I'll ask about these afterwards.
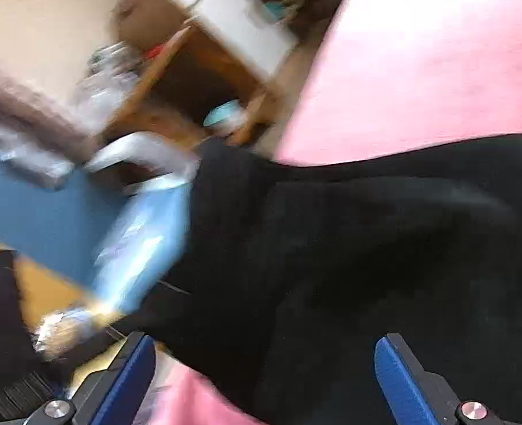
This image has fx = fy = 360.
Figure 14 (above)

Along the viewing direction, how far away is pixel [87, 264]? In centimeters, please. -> 119.7
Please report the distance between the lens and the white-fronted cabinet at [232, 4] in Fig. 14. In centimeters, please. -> 131.7
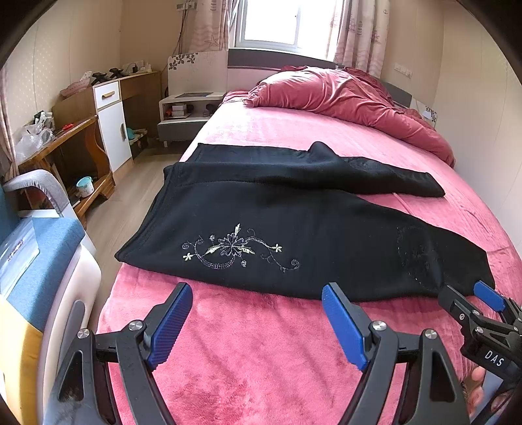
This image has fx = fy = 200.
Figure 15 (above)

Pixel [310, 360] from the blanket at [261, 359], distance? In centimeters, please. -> 5.7
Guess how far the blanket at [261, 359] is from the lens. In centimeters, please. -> 18.6
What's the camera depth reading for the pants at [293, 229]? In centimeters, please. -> 30.7
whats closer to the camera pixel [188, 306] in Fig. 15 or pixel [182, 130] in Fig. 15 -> pixel [188, 306] in Fig. 15
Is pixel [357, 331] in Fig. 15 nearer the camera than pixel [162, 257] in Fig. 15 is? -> Yes.
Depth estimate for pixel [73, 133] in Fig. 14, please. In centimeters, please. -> 115.0
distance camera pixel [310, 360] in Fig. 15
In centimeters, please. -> 18.7
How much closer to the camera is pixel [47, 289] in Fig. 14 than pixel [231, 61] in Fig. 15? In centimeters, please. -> 17.0
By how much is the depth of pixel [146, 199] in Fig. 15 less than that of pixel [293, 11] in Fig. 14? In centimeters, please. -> 55.8
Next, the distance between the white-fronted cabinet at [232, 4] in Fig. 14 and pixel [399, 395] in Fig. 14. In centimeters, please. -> 154.9
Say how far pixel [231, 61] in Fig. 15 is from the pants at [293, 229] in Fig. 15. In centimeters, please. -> 170.6
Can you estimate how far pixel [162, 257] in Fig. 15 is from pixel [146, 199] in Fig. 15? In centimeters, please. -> 98.7
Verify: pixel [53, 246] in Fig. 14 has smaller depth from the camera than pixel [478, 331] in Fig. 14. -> No.
